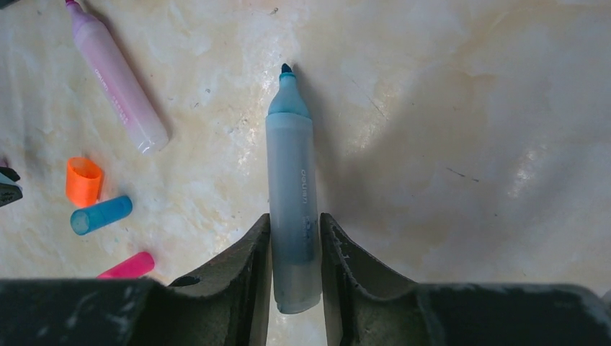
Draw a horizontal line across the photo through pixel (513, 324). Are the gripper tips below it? No.
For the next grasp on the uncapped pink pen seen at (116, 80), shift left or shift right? Left.
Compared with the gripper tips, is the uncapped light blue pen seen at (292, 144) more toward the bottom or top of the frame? Top.
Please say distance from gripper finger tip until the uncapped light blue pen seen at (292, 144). 4.1 cm.
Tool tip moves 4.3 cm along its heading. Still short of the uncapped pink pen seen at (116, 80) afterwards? Yes.
